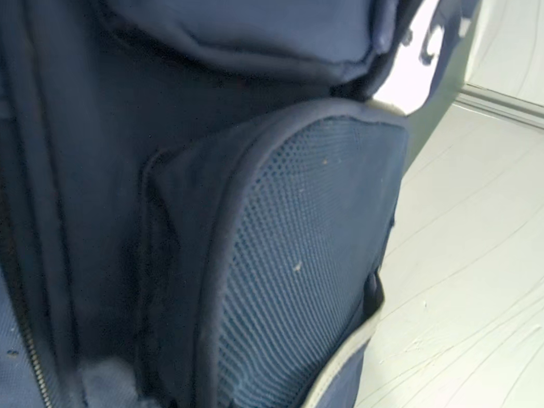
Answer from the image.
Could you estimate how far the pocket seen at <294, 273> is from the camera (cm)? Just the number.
11.2
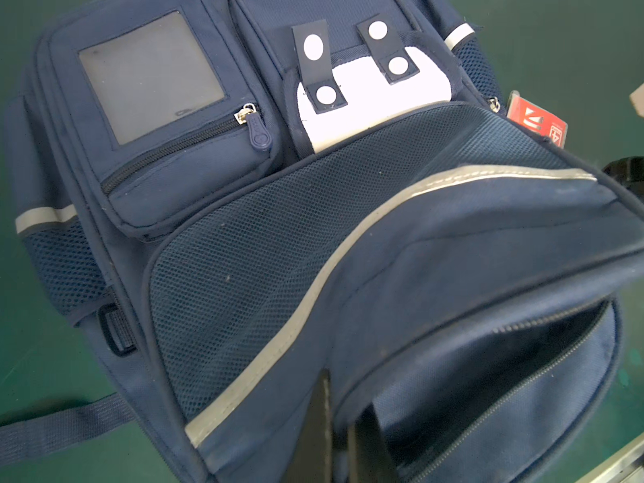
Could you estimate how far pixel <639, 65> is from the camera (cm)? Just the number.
35.6
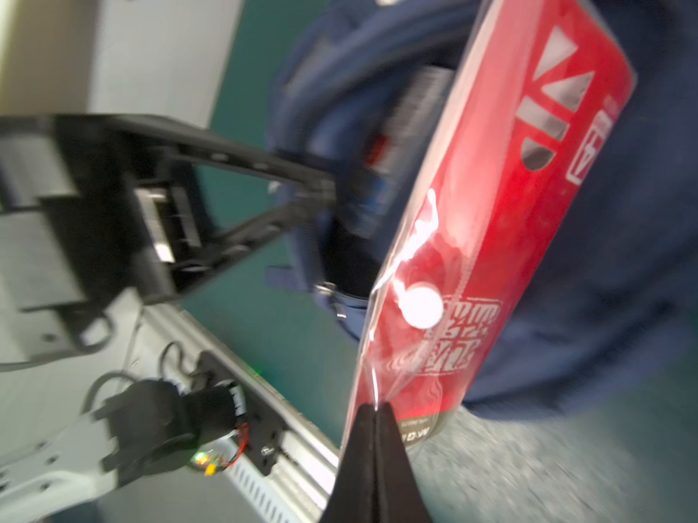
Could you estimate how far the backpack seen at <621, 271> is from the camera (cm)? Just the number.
19.0
